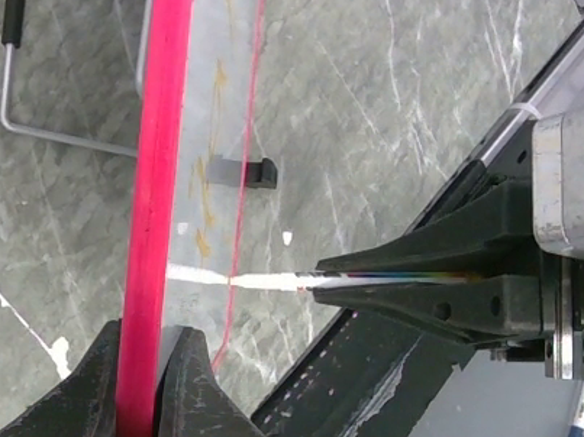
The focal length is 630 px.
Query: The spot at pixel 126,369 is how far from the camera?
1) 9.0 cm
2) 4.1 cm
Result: 1
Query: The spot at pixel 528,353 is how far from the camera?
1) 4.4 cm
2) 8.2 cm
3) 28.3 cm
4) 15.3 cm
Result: 3
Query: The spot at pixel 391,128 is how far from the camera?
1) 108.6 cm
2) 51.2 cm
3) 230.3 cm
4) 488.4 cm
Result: 2
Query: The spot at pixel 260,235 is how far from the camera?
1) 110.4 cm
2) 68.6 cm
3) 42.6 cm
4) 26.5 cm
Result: 3
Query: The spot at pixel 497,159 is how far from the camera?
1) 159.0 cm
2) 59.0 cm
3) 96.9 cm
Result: 2
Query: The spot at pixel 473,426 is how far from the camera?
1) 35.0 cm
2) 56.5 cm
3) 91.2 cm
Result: 2
